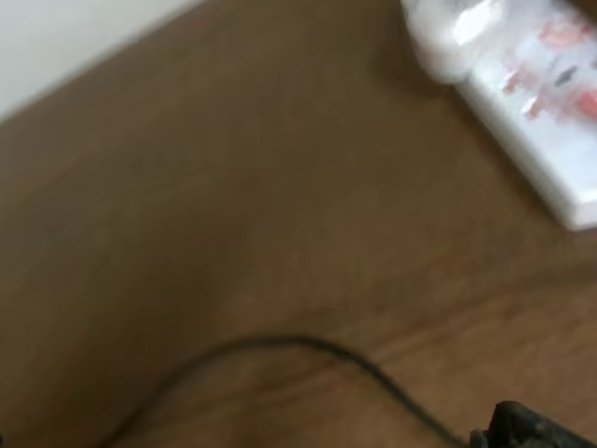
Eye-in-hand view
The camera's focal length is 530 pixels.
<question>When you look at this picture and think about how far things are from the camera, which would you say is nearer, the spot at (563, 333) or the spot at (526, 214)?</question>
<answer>That would be the spot at (563, 333).</answer>
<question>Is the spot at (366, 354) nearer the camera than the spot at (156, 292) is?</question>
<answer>yes</answer>
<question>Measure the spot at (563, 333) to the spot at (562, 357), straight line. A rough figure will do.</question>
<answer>Roughly 1 centimeter.</answer>
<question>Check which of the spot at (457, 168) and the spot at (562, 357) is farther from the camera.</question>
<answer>The spot at (457, 168) is deeper.</answer>
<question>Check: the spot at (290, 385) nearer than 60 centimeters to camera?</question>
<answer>yes</answer>
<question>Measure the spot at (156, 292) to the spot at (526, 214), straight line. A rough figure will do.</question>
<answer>I'd say 22 centimeters.</answer>
